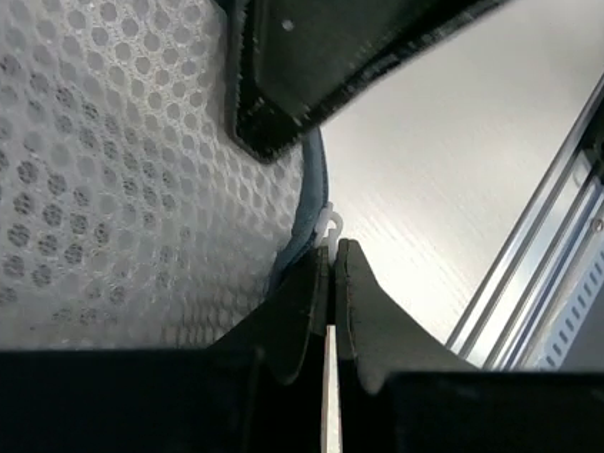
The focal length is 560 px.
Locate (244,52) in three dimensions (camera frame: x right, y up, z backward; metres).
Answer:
(-0.012, 0.035, -0.111)

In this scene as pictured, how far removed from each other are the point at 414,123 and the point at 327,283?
8.46 inches

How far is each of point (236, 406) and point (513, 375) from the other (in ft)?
0.055

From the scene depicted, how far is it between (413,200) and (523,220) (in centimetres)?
11.2

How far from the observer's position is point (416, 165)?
0.314m

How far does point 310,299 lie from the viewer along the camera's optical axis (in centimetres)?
10.2

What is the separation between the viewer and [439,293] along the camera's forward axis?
13.64 inches

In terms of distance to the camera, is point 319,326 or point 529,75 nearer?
point 319,326

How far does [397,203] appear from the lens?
0.312 metres

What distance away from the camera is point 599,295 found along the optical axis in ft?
1.504

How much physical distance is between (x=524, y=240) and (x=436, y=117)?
0.424ft

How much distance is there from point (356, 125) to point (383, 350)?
0.718 ft

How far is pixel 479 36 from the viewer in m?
0.325

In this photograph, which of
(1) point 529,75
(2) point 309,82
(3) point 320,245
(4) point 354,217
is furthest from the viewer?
(1) point 529,75

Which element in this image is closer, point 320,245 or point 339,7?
point 339,7

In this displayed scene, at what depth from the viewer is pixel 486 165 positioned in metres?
0.351

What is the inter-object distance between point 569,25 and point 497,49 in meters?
0.083

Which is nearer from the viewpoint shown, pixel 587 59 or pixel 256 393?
pixel 256 393

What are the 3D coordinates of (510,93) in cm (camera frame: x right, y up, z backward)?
(13.5, 8.6, -35.2)

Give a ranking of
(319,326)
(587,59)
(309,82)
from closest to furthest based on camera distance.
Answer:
(319,326) < (309,82) < (587,59)

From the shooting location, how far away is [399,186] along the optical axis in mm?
310

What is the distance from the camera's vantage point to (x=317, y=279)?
0.114 meters

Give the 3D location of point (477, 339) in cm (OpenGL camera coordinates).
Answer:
(11.7, -7.6, -37.6)
